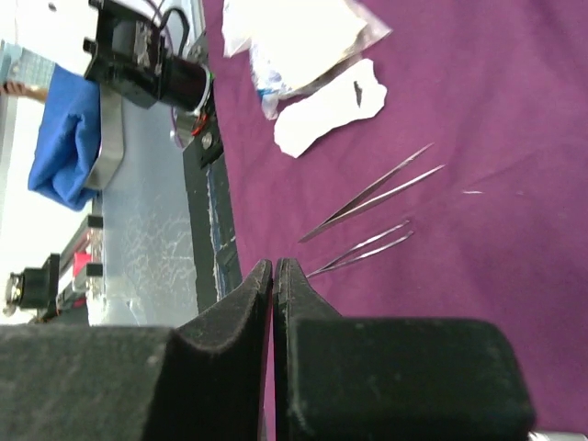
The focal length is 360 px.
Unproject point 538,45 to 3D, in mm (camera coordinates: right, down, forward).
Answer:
(132, -96, 193)

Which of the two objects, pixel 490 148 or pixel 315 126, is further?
pixel 315 126

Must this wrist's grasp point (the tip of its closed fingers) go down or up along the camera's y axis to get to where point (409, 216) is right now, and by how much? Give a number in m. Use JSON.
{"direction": "up", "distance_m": 0.022}

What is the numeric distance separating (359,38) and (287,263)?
0.219 metres

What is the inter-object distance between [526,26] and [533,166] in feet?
0.263

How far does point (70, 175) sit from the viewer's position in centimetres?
73.0

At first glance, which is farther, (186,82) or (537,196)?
(186,82)

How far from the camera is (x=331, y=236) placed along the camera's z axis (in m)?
0.287

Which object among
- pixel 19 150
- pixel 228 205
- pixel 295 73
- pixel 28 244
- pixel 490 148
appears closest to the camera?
pixel 490 148

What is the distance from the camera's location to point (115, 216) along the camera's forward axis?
717 millimetres

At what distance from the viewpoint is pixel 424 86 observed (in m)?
0.242

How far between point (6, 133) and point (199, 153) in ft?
6.630

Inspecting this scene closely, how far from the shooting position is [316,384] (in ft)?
0.101

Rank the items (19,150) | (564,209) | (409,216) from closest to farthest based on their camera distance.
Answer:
1. (564,209)
2. (409,216)
3. (19,150)

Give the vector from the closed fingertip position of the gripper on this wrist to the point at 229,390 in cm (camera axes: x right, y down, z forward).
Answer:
(-0.2, 0.8, -9.6)

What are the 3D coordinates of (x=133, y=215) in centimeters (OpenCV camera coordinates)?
(-28.5, -1.5, 63.7)

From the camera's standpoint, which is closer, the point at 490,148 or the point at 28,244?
the point at 490,148

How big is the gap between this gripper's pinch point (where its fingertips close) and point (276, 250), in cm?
18.5

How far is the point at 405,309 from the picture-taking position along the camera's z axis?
0.767 ft

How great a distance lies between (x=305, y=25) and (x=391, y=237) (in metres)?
0.187

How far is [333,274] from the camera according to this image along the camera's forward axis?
0.281 metres

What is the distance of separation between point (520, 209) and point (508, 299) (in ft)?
0.161

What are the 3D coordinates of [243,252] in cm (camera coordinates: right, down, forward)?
(-5.1, 2.8, 36.4)

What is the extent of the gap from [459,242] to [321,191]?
0.401 feet

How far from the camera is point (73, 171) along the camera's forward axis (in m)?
0.727

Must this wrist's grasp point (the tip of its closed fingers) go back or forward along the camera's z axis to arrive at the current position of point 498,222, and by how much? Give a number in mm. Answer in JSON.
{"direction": "forward", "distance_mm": 49}

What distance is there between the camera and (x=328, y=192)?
0.968ft
